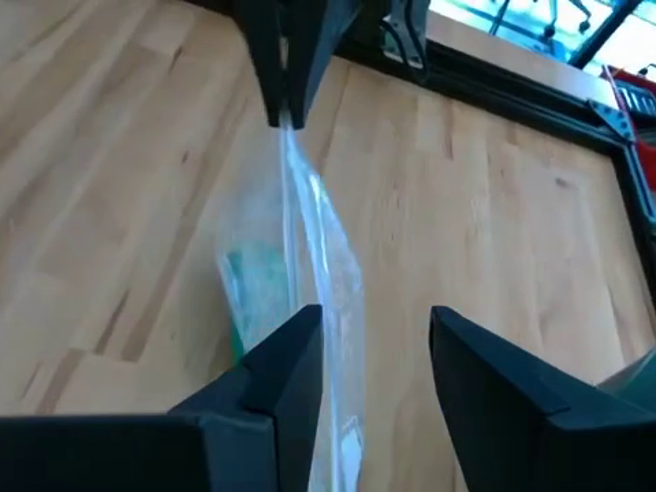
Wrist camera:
Input: How far into the scene is pixel (18, 198), counting from the camera? [cm]
Output: Approx. 31.8 centimeters.
Input: Tell me the distance between the camera and pixel (282, 338). [cm]
Output: Approx. 8.5 centimeters.
Input: Of pixel (248, 33) and pixel (399, 170), which sits deeper in the scene?
Output: Pixel (399, 170).
Input: What depth does the camera see pixel (473, 362) at? [cm]
Output: Approx. 7.8 centimeters.
Input: Tell me the distance between the camera and pixel (455, 211). [cm]
Output: Approx. 43.3 centimeters.
